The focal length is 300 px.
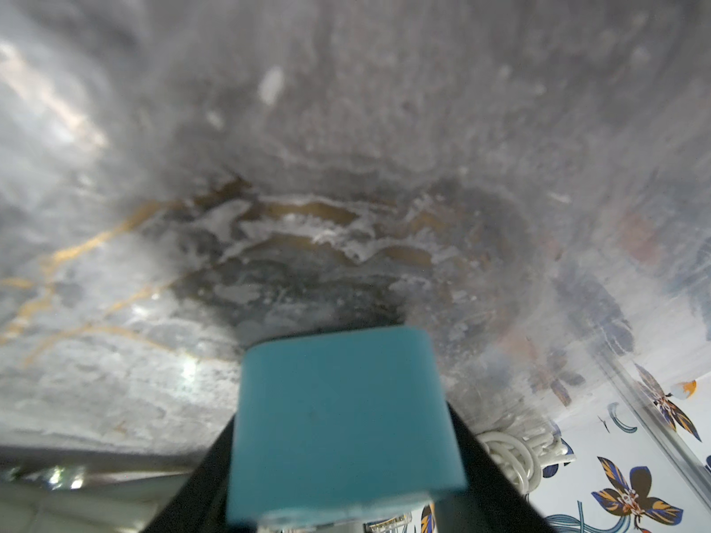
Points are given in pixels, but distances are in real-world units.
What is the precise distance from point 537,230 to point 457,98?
0.039 m

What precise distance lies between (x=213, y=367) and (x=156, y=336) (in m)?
0.018

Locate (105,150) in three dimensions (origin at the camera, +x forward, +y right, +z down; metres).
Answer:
(0.034, -0.030, -0.013)

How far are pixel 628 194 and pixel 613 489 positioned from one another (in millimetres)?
809

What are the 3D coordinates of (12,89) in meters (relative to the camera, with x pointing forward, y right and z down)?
(0.029, -0.035, -0.017)

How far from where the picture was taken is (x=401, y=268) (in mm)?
63

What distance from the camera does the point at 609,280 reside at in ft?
0.310

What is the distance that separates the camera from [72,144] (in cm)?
3.3

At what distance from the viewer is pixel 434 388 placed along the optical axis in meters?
0.070

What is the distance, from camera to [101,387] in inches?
2.71

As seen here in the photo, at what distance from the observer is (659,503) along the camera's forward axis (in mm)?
578

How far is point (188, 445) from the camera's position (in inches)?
4.35

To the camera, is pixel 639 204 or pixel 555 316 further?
pixel 555 316

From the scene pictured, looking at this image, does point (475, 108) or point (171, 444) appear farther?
point (171, 444)

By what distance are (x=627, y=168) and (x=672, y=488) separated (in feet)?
2.742

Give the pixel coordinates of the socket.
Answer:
[343, 415]

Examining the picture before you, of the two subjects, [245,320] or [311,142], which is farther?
[245,320]

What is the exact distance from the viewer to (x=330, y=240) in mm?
53
